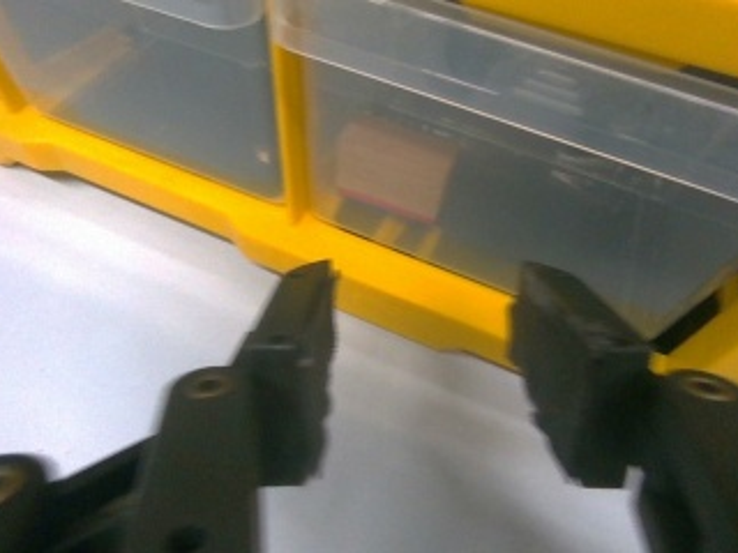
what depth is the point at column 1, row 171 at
205 mm
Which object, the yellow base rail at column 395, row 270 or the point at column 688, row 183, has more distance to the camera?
the yellow base rail at column 395, row 270
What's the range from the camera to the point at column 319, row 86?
123 mm
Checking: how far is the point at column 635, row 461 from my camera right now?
74 mm
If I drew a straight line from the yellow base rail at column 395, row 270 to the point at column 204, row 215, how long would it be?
71 mm
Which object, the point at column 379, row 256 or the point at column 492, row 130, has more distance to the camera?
the point at column 379, row 256
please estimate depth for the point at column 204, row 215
175 mm
